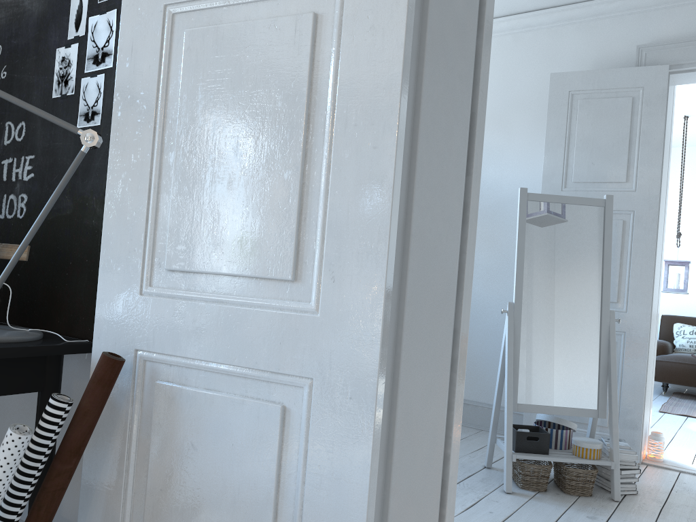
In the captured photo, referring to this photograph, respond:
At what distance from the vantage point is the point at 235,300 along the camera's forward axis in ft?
3.75

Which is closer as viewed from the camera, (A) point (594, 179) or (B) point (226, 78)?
(B) point (226, 78)

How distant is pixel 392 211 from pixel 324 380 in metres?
0.32

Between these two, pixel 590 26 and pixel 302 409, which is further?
pixel 590 26

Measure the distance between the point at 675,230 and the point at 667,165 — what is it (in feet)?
12.5

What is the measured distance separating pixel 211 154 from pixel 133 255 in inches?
10.9

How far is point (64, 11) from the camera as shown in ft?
5.44

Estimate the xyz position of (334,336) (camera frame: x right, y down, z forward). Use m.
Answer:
(-0.02, 0.11, 1.05)

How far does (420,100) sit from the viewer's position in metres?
1.08

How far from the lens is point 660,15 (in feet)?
11.9

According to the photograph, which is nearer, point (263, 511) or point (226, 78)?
point (263, 511)

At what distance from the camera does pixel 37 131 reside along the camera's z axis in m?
1.70

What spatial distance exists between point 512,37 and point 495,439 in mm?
2709

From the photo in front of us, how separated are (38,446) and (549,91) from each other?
11.7 ft

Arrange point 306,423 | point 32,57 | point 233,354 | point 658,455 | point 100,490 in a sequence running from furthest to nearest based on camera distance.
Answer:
point 658,455
point 32,57
point 100,490
point 233,354
point 306,423

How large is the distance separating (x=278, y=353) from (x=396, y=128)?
1.48ft

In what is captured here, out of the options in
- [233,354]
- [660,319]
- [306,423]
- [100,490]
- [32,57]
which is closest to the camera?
[306,423]

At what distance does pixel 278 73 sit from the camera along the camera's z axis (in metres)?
1.12

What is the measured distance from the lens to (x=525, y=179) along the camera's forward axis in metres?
4.05

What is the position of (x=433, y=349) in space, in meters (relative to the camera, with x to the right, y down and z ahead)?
(0.17, 0.15, 1.18)

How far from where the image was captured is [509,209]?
4104 mm

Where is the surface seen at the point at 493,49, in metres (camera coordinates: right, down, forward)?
(1.02, -1.56, 4.23)

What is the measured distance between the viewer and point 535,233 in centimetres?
310
